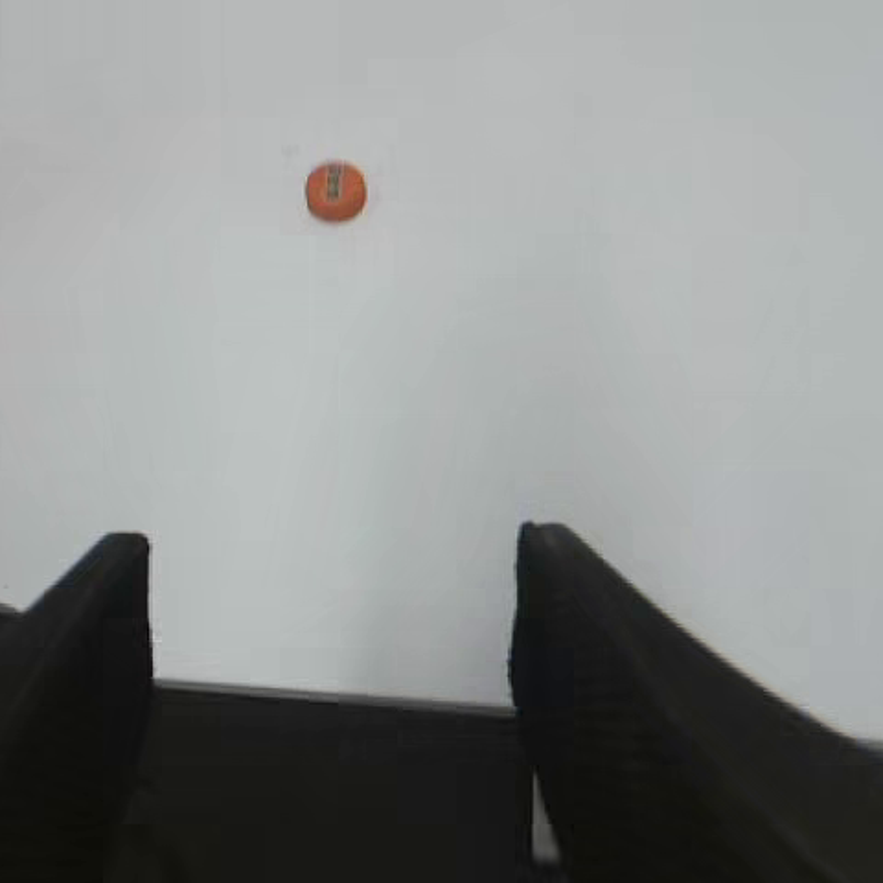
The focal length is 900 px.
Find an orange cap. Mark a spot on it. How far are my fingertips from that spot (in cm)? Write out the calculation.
Where the fingertips would meet: pixel (334, 598), depth ≈ 12.1 cm
Orange cap: pixel (335, 188), depth ≈ 39.7 cm
Ahead = object depth - fingertip depth = 39.7 - 12.1 = 27.6 cm
Right of the fingertips ≈ -0.2 cm
Down from the fingertips ≈ -12.3 cm
Straight-line distance = √(ahead² + right² + down²) = √(27.6² + (-0.2)² + (-12.3)²) = 30.2 cm
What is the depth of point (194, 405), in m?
0.36
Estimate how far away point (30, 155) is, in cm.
43.8
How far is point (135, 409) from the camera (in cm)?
36.7
